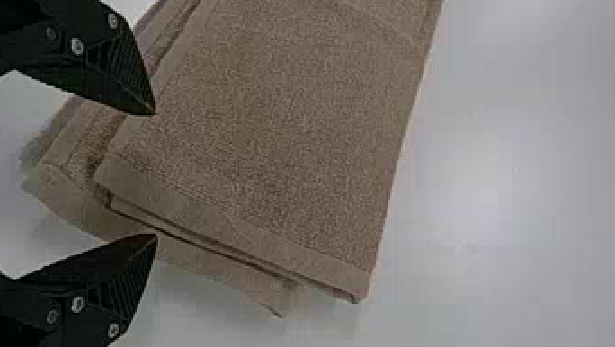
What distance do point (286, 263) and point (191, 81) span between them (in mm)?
119

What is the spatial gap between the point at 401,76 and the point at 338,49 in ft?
0.168

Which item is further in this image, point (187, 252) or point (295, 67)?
point (295, 67)

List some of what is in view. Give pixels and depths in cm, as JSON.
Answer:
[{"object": "towel", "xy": [268, 121], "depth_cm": 23.6}]

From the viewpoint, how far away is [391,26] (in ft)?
0.984

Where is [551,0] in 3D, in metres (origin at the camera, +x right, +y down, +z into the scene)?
(0.268, -0.191, 0.435)

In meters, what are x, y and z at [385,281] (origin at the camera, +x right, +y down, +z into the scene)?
(0.051, 0.071, 0.257)

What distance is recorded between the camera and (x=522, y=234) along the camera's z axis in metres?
0.313

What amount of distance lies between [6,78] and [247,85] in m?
0.133

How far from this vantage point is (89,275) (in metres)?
0.137

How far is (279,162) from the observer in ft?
0.756

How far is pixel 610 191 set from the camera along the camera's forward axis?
371mm

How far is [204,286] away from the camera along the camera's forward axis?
215mm

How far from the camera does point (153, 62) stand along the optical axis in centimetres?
23.0

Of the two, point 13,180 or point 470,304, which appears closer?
point 13,180

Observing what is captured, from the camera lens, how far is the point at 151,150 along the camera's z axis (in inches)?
8.08

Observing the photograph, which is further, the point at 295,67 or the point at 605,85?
the point at 605,85

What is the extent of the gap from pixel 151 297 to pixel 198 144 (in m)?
0.086
